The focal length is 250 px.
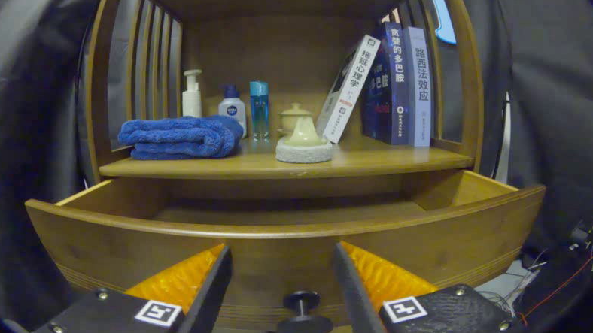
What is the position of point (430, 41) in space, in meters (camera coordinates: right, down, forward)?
(0.253, -0.258, 0.349)

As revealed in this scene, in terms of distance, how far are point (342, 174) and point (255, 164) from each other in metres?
0.105

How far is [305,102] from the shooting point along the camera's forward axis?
0.601 meters

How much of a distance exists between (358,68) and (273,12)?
1.006 ft

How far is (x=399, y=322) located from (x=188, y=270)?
0.100 meters

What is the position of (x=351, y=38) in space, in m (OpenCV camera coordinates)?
(0.152, -0.389, 0.566)

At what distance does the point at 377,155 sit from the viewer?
336 mm

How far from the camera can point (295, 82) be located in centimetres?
58.7

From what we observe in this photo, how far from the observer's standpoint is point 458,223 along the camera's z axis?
15.7cm

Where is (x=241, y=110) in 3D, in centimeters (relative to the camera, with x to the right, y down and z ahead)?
(-12.4, -14.5, 53.0)

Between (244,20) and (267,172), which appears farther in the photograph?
(244,20)

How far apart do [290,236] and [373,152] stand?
10.31 inches

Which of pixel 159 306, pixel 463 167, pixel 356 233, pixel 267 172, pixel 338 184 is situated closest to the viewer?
pixel 159 306

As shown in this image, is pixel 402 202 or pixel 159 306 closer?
pixel 159 306

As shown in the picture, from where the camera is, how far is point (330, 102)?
51.9cm

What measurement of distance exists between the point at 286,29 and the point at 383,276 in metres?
0.650

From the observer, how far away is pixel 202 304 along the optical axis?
0.080m

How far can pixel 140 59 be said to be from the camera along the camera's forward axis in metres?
0.365

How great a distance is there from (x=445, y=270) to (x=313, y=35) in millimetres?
636

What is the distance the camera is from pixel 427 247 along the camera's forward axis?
15.9 centimetres

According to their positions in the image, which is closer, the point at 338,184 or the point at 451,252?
the point at 451,252

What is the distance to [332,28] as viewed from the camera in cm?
55.6

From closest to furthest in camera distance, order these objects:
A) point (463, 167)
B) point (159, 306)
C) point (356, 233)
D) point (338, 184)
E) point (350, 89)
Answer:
point (159, 306), point (356, 233), point (463, 167), point (350, 89), point (338, 184)
